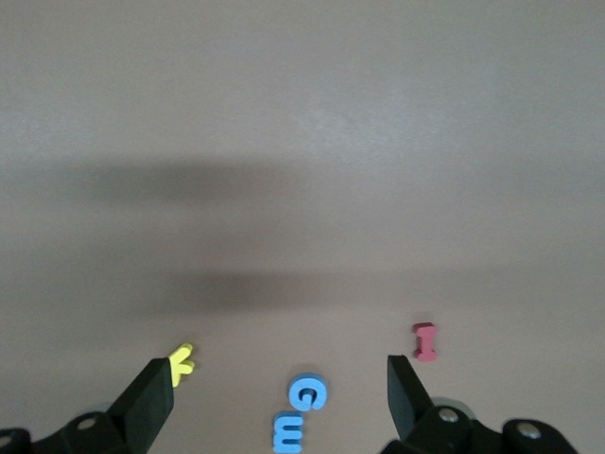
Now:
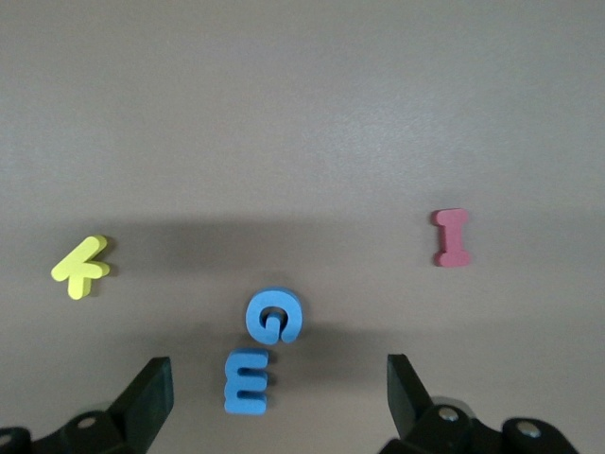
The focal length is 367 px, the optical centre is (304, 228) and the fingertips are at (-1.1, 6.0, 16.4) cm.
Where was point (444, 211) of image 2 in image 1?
[421, 324]
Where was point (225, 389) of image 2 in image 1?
[274, 439]
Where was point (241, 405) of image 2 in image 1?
[285, 448]
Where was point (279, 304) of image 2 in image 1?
[311, 386]
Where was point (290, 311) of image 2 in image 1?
[319, 391]
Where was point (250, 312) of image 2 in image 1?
[292, 392]
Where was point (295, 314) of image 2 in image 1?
[322, 392]
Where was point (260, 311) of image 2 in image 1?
[299, 391]
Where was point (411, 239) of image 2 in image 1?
[398, 341]
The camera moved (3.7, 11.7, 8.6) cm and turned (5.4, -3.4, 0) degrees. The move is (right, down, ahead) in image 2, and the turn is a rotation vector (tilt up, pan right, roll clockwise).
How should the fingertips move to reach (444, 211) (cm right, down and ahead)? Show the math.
In image 1: (421, 324)
Lens distortion: small
Corrected for the turn = (421, 324) rotated by (-5.4, 3.4, 0) degrees = (449, 365)
Shift in y = 365 - 211 = 154 px
Pixels from centre = 365 - 228 = 137 px
Depth = (focal length × move down - pixels from centre × move ahead) / shift = (367 × 11.7 - 137 × 8.6) / 154 = (4293.9 - 1178.2) / 154 = 3115.7 / 154 = 20.2 cm
Right of the camera = (x - centre x) × depth / focal length = (444 - 304) × 20.2 / 367 = 7.7 cm
Down from the camera = (y - centre y) × depth / focal length = (211 - 228) × 20.2 / 367 = -0.9 cm
Offset = (right, down, depth) - fingertips = (7.7, -0.9, 20.2) - (-1.1, 6.0, 16.4) = (8.8, -6.9, 3.8) cm
Between the fingers? no
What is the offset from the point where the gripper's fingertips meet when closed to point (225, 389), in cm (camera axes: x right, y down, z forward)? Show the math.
In image 1: (274, 439)
Lens distortion: small
Corrected for the turn = (274, 439) rotated by (-5.4, 3.4, 0) degrees = (295, 487)
Shift in y = 487 - 389 = 98 px
Pixels from centre = 487 - 228 = 259 px
Depth = (focal length × move down - pixels from centre × move ahead) / shift = (367 × 11.7 - 259 × 8.6) / 98 = (4293.9 - 2227.4) / 98 = 2066.5 / 98 = 21.1 cm
Right of the camera = (x - centre x) × depth / focal length = (225 - 304) × 21.1 / 367 = -4.5 cm
Down from the camera = (y - centre y) × depth / focal length = (389 - 228) × 21.1 / 367 = 9.3 cm
Offset = (right, down, depth) - fingertips = (-4.5, 9.3, 21.1) - (-1.1, 6.0, 16.4) = (-3.4, 3.3, 4.7) cm
Between the fingers? no
